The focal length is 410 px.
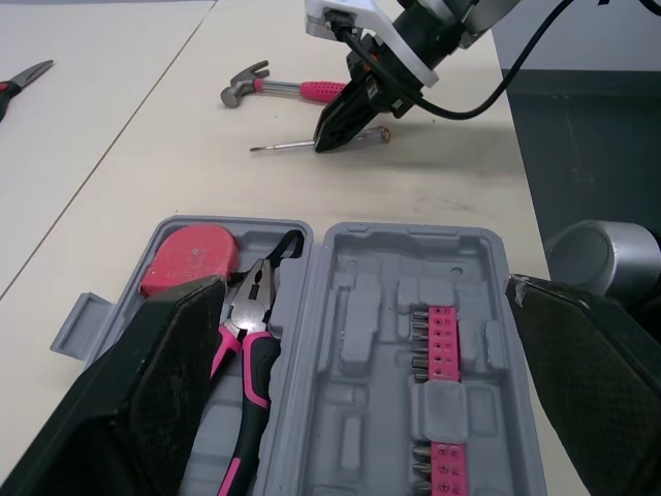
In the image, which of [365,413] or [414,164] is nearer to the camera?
[365,413]

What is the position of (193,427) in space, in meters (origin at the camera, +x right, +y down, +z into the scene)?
(-0.027, 0.034, 0.077)

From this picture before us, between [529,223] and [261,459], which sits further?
[529,223]

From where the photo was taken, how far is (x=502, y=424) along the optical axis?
0.21 metres

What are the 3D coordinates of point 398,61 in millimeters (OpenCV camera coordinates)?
(46, -135, 291)

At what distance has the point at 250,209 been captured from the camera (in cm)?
33.3

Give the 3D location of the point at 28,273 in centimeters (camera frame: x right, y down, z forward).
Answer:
(-23.8, 1.8, 31.3)

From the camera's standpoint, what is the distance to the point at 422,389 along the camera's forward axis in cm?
21.9

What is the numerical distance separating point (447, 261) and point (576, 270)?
0.17 metres

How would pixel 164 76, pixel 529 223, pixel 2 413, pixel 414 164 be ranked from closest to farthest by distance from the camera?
pixel 2 413 → pixel 529 223 → pixel 414 164 → pixel 164 76

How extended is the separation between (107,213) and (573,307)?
364 millimetres

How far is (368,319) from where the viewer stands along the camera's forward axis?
24.8 cm

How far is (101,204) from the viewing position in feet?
1.17

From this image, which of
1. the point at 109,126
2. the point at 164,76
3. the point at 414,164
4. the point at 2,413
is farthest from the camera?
the point at 164,76

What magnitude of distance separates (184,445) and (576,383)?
0.236ft

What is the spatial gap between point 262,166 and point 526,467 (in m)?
0.29

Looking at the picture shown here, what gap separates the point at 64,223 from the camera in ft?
1.13

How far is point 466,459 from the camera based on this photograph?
0.20m

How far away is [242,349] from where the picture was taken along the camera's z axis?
9.52 inches

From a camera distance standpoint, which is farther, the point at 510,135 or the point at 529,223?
the point at 510,135

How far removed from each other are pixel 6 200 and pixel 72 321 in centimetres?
21.6

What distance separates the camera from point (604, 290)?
341 mm

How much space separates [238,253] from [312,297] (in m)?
0.07
